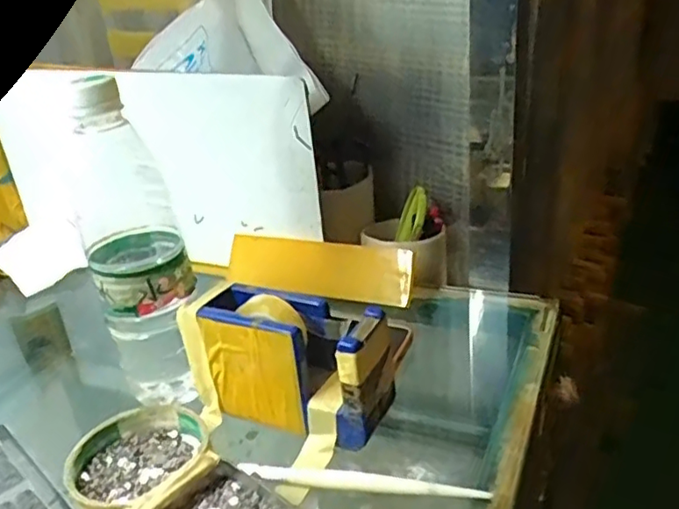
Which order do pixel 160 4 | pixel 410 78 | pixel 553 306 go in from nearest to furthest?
pixel 553 306, pixel 410 78, pixel 160 4

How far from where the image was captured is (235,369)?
0.398 meters

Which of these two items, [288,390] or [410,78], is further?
[410,78]

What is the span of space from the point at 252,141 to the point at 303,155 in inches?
2.09

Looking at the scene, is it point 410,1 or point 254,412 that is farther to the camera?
point 410,1

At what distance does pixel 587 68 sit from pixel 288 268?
16.73 inches

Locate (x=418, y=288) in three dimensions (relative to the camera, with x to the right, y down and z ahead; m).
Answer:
(0.072, 0.031, 0.561)

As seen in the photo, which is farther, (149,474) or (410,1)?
(410,1)

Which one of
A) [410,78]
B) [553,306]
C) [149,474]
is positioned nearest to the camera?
[149,474]

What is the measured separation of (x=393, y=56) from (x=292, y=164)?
0.536 ft

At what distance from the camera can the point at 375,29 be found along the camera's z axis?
614 millimetres

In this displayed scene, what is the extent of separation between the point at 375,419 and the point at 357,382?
42 mm

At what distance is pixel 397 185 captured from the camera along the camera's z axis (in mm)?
660

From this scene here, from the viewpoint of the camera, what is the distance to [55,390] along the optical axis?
888mm

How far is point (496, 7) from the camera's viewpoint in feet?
1.491

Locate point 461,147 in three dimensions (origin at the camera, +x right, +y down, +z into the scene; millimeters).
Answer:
(118, -103, 590)

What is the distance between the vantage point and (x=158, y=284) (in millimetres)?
400

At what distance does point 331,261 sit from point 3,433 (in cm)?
29.4

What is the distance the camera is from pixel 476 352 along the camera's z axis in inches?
23.42

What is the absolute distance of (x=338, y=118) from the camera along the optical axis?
2.116 ft

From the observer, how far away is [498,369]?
57.3cm

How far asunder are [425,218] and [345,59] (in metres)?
0.204

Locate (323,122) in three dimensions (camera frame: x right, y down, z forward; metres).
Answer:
(-0.017, -0.138, 0.640)
